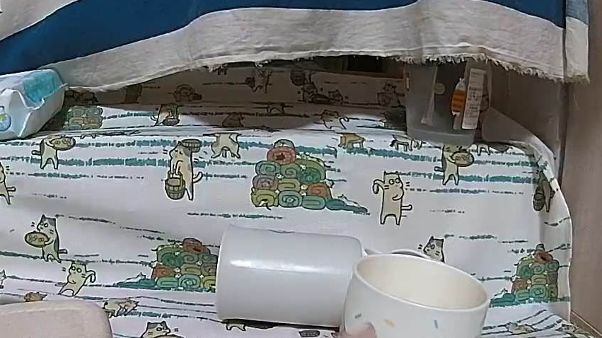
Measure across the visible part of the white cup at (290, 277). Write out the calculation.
True size ≈ 7.3 cm
Endpoints: (287, 323), (295, 232)
Apparent size = √((295 - 287)² + (323 - 232)²) = 91 px
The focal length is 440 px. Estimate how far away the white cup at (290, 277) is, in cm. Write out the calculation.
Distance = focal length · true size / apparent size = 440 · 7.3 / 91 = 35.3 cm
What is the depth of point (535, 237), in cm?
40.9
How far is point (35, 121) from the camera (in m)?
0.416
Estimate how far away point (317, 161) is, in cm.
39.5
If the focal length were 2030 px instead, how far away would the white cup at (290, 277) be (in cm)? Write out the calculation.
Distance = focal length · true size / apparent size = 2030 · 7.3 / 91 = 162.8 cm
